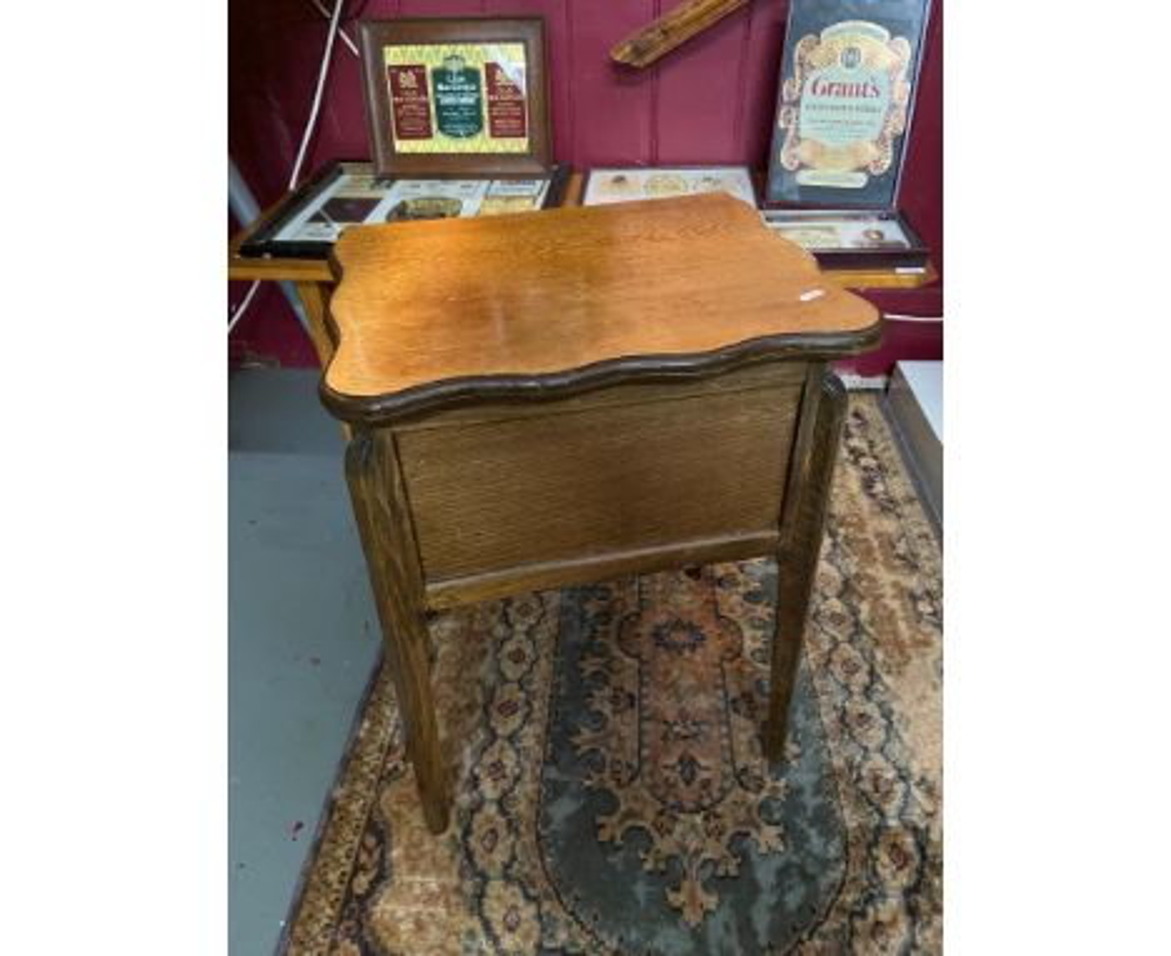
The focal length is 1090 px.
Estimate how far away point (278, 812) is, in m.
1.241
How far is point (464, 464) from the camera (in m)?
0.924
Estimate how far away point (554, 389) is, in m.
0.860
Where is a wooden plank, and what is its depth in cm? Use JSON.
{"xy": [599, 479], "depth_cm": 97.0}
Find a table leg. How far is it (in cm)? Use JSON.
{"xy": [401, 609], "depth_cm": 98.5}
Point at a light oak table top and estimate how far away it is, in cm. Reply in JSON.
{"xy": [574, 301], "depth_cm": 96.8}
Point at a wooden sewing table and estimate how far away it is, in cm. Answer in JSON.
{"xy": [581, 416], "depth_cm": 92.4}
